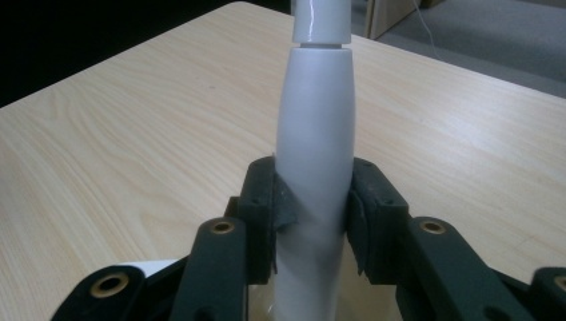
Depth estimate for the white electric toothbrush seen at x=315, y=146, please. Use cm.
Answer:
Roughly 8.1 cm.
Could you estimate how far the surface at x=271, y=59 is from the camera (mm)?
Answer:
It's roughly 372 mm from the lens.
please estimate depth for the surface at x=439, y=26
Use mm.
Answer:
1515 mm from the camera.
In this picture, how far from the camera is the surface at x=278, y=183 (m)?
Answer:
Approximately 0.088 m.
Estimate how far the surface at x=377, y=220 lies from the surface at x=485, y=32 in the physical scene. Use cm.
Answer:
My estimate is 181.2 cm.
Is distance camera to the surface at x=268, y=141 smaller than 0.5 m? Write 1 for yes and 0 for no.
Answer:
1
